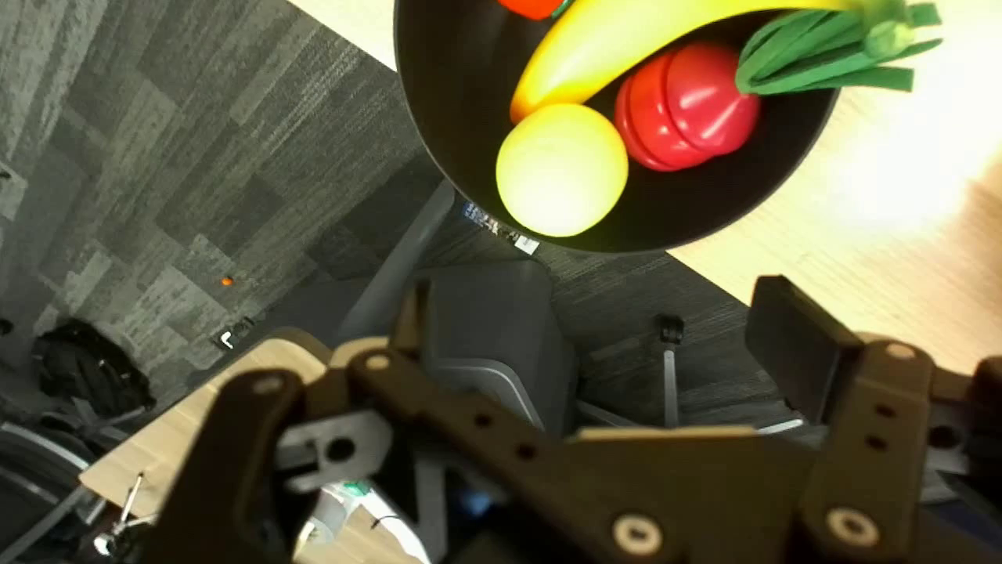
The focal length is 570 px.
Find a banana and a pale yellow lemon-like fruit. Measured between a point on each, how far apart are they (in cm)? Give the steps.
Banana: at (619, 44), depth ≈ 24.4 cm
Pale yellow lemon-like fruit: at (561, 170), depth ≈ 26.0 cm
Difference in the image plane ≈ 5.5 cm
Depth difference = 26.0 − 24.4 = 1.6 cm
Straight-line distance = √(difference in the image plane² + depth difference²) = √(5.5² + 1.6²) = 5.7 cm
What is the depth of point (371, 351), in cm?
11.4
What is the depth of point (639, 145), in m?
0.277
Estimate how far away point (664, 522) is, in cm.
6.9
